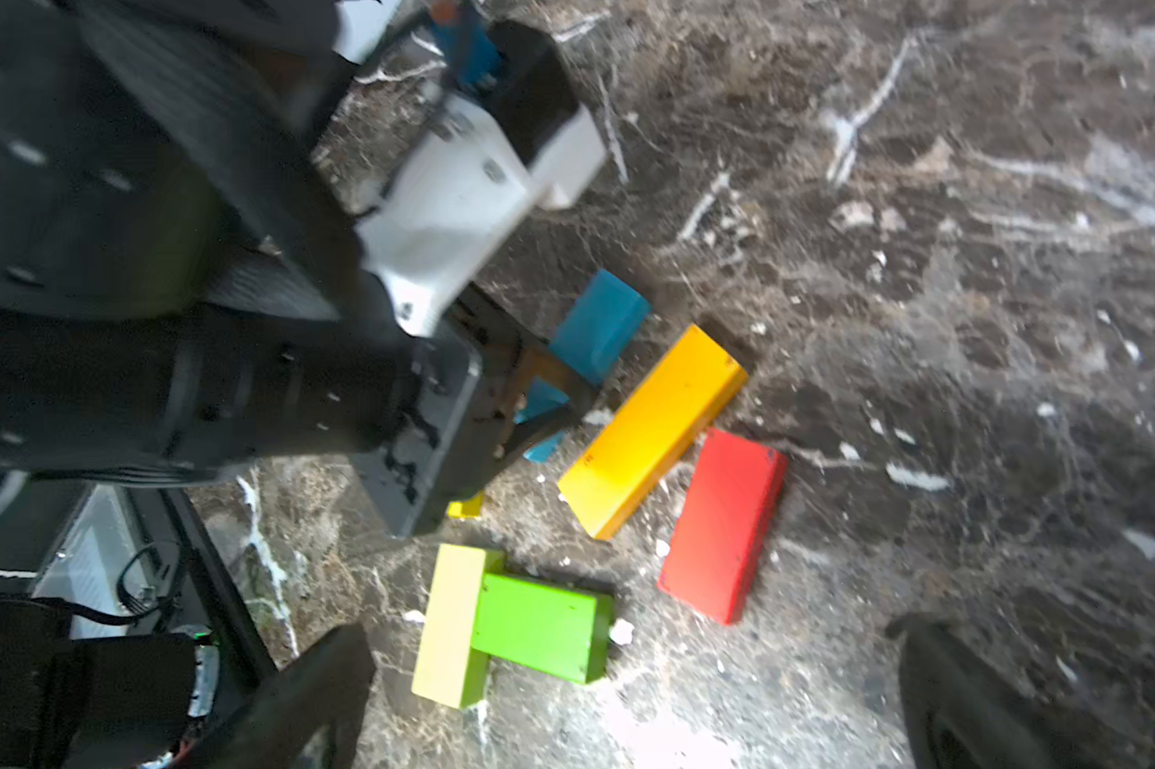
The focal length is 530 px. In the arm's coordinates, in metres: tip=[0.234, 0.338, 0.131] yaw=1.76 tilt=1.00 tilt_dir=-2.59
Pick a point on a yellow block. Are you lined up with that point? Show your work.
Yellow block: at (696, 378)
Where the gripper would land if it went straight down: (781, 635)
Error right in the image ~ -0.020 m
Error up in the image ~ 0.087 m
Image right, in the arm's axes = (cos(yaw), sin(yaw)) = (cos(1.76), sin(1.76)) = (-0.188, 0.982)
Image up, in the arm's axes = (-sin(yaw), cos(yaw)) = (-0.982, -0.188)
Move = error right * image right + error up * image up = -0.020 * (-0.188, 0.982) + 0.087 * (-0.982, -0.188) = (-0.082, -0.036) m
New position = tip + move = (0.234, 0.338) + (-0.082, -0.036) = (0.152, 0.302) m
Length of the move = sqrt((-0.082)**2 + (-0.036)**2) = 0.090 m
Lined up (within 0.02 m)? 0.090 >= 0.02, so no
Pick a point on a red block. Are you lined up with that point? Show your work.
Red block: at (738, 471)
Where the gripper would land if it went straight down: (781, 635)
Error right in the image ~ -0.006 m
Error up in the image ~ 0.051 m
Image right, in the arm's axes = (cos(yaw), sin(yaw)) = (cos(1.76), sin(1.76)) = (-0.188, 0.982)
Image up, in the arm's axes = (-sin(yaw), cos(yaw)) = (-0.982, -0.188)
Move = error right * image right + error up * image up = -0.006 * (-0.188, 0.982) + 0.051 * (-0.982, -0.188) = (-0.049, -0.015) m
New position = tip + move = (0.234, 0.338) + (-0.049, -0.015) = (0.185, 0.323) m
Length of the move = sqrt((-0.049)**2 + (-0.015)**2) = 0.051 m
Lined up (within 0.02 m)? 0.051 >= 0.02, so no
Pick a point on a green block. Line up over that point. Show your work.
Green block: at (540, 624)
Where the gripper would land if it went straight down: (781, 635)
Error right in the image ~ -0.093 m
Error up in the image ~ 0.002 m
Image right, in the arm's axes = (cos(yaw), sin(yaw)) = (cos(1.76), sin(1.76)) = (-0.188, 0.982)
Image up, in the arm's axes = (-sin(yaw), cos(yaw)) = (-0.982, -0.188)
Move = error right * image right + error up * image up = -0.093 * (-0.188, 0.982) + 0.002 * (-0.982, -0.188) = (0.016, -0.092) m
New position = tip + move = (0.234, 0.338) + (0.016, -0.092) = (0.250, 0.246) m
Length of the move = sqrt(0.016**2 + (-0.092)**2) = 0.093 m
Lined up already (within 0.02 m)? 0.093 >= 0.02, so no
